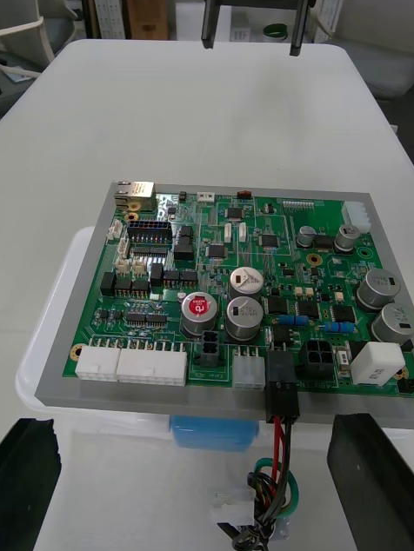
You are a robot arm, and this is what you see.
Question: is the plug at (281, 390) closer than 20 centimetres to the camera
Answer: Yes

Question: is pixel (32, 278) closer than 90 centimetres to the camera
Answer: Yes

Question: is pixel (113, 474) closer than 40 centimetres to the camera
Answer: Yes

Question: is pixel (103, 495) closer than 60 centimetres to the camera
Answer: Yes

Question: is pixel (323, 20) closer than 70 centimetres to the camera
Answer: No

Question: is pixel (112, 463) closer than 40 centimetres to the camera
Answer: Yes

